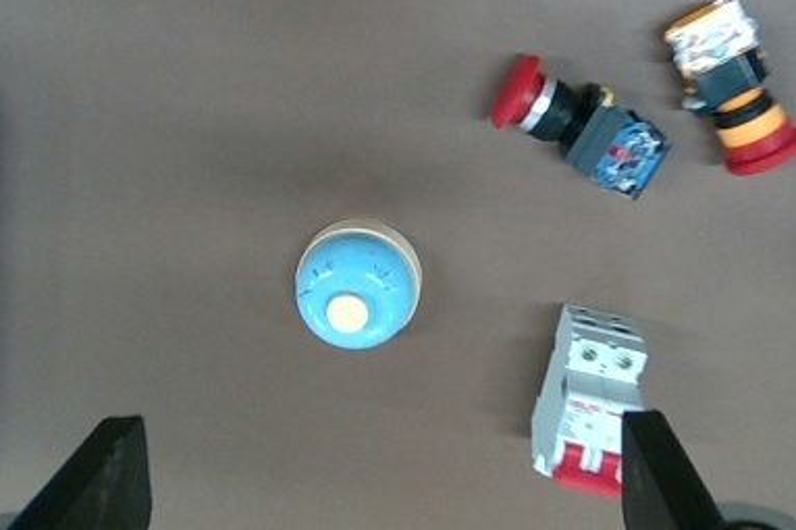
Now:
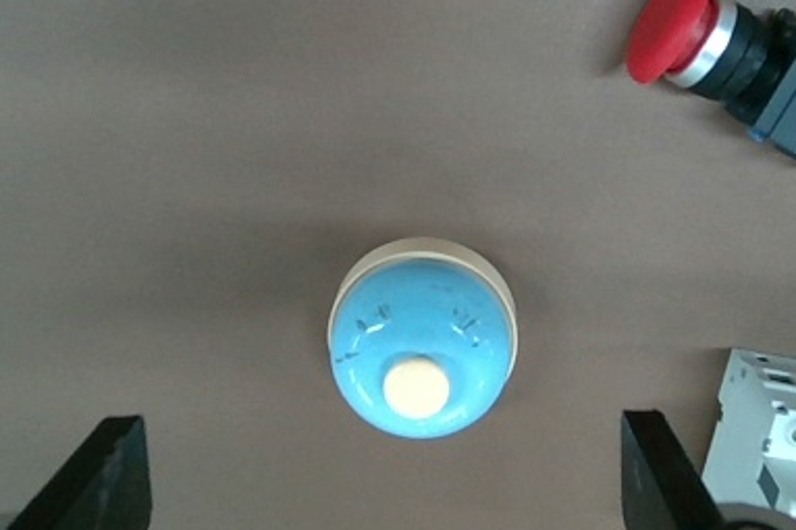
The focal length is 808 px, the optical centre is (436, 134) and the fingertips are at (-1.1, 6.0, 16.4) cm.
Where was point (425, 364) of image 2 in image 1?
[354, 299]
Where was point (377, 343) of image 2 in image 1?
[324, 285]
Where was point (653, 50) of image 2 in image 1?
[503, 107]
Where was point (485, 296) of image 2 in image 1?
[396, 258]
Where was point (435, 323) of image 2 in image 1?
[361, 274]
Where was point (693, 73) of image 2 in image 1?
[527, 123]
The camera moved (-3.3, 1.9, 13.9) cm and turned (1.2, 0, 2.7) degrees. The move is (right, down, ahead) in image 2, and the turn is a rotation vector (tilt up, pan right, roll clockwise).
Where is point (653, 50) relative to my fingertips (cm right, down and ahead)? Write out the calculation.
In image 1: (503, 107)
Lens distortion: small
Without the rotation = (503, 107) rotated by (-1.2, 0, -2.7) degrees = (502, 121)
Shift in x = 502 - 653 = -151 px
Pixels from centre = 502 - 436 = 66 px
Depth = (focal length * move right - pixels from centre * move ahead) / shift = (808 * (-3.3) - 66 * 13.9) / (-151) = (-2666.4 - 917.4) / (-151) = -3583.8 / (-151) = 23.7 cm
Right of the camera = (x - centre x) * depth / focal length = (653 - 436) * 23.7 / 808 = 6.4 cm
Down from the camera = (y - centre y) * depth / focal length = (50 - 134) * 23.7 / 808 = -2.5 cm
Offset = (right, down, depth) - fingertips = (6.4, -2.5, 23.7) - (-1.1, 6.0, 16.4) = (7.5, -8.5, 7.3) cm
If I closed now, would that point be between the fingertips? no
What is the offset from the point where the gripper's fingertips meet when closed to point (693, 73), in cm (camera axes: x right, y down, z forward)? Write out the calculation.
In image 1: (527, 123)
Lens distortion: small
Without the rotation = (527, 123) rotated by (-1.2, 0, -2.7) degrees = (527, 136)
Shift in x = 527 - 693 = -166 px
Pixels from centre = 527 - 436 = 91 px
Depth = (focal length * move right - pixels from centre * move ahead) / shift = (808 * (-3.3) - 91 * 13.9) / (-166) = (-2666.4 - 1264.9) / (-166) = -3931.3 / (-166) = 23.7 cm
Right of the camera = (x - centre x) * depth / focal length = (693 - 436) * 23.7 / 808 = 7.5 cm
Down from the camera = (y - centre y) * depth / focal length = (73 - 134) * 23.7 / 808 = -1.8 cm
Offset = (right, down, depth) - fingertips = (7.5, -1.8, 23.7) - (-1.1, 6.0, 16.4) = (8.6, -7.8, 7.3) cm
If I closed now, would that point be between the fingertips? no
